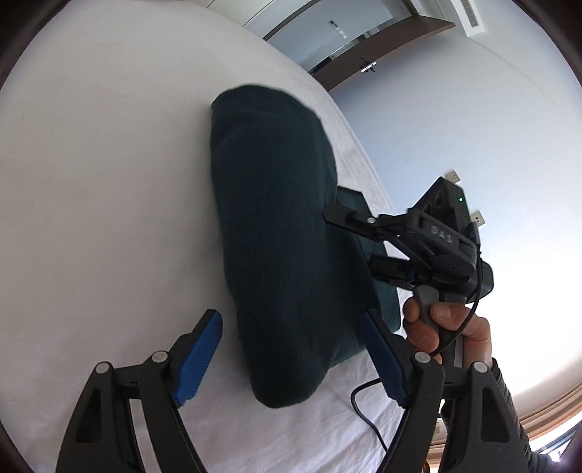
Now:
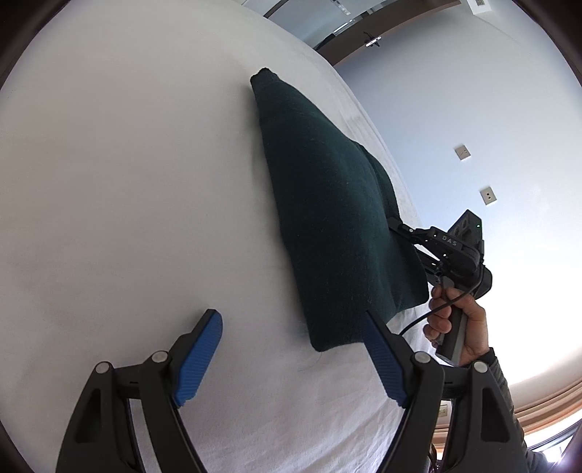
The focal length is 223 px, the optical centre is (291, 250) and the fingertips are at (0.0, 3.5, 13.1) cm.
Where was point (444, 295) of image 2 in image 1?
[426, 315]
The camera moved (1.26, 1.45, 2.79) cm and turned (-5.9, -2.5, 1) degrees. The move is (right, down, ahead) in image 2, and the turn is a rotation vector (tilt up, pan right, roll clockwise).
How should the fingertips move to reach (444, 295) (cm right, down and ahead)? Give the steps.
Match in image 1: (426, 315)
Lens distortion: too large to triangulate
Estimated depth ≈ 23.6 cm
Right of the camera ≈ 20.0 cm
Down from the camera ≈ 5.9 cm
From the fingertips = (right, down, depth) - fingertips = (20.0, 5.9, 23.6) - (0.0, 3.5, 13.1) = (20.0, 2.4, 10.5) cm
Between the fingers? no
